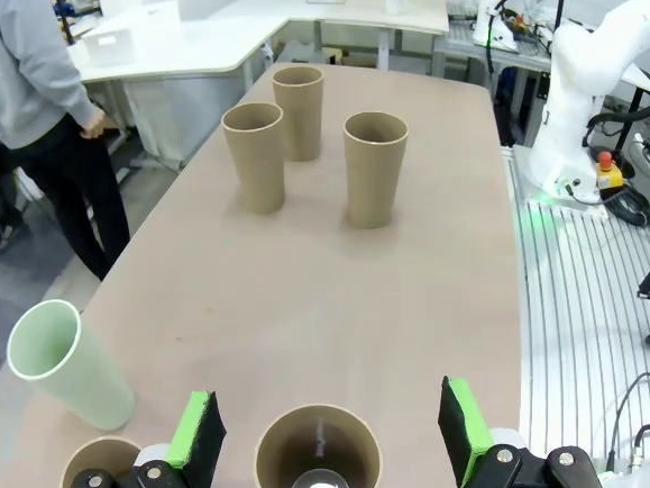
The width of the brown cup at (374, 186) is 3 inches.
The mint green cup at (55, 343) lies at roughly 15 inches from the camera.
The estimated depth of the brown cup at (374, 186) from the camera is 21 inches.
